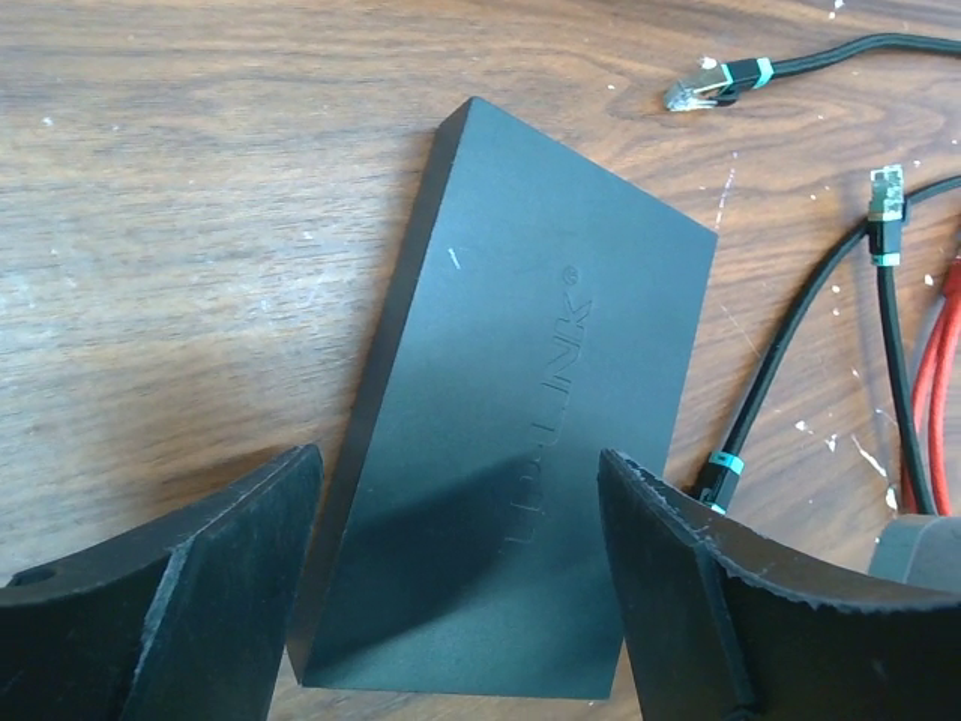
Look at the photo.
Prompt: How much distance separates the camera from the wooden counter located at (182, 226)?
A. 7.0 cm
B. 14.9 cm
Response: B.

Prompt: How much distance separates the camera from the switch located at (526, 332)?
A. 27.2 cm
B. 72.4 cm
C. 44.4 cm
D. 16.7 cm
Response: D.

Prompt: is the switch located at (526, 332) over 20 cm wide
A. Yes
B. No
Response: B.

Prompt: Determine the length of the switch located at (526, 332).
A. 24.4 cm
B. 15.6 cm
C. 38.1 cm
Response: B.

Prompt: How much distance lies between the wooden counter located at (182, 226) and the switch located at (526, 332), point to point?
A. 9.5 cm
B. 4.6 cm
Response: A.

